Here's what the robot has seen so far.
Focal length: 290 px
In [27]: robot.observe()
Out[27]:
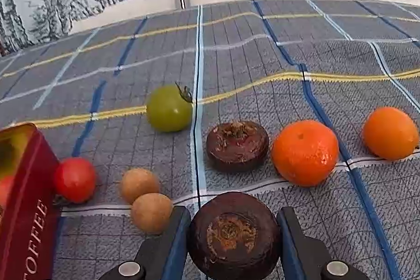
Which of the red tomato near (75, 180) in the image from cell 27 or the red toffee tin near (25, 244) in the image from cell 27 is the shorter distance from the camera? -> red toffee tin
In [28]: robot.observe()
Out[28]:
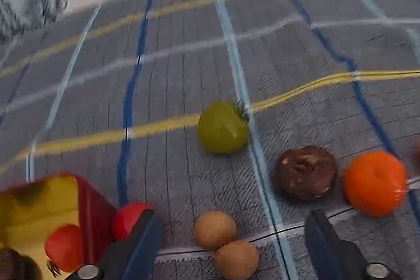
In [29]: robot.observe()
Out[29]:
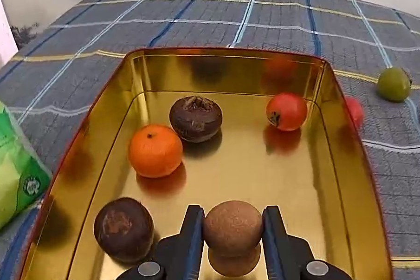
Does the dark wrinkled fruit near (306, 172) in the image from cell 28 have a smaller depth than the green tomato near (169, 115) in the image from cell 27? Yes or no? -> Yes.
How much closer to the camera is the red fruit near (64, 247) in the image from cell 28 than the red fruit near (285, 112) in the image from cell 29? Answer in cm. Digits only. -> 6.7
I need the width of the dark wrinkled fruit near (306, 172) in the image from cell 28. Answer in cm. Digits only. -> 4.3
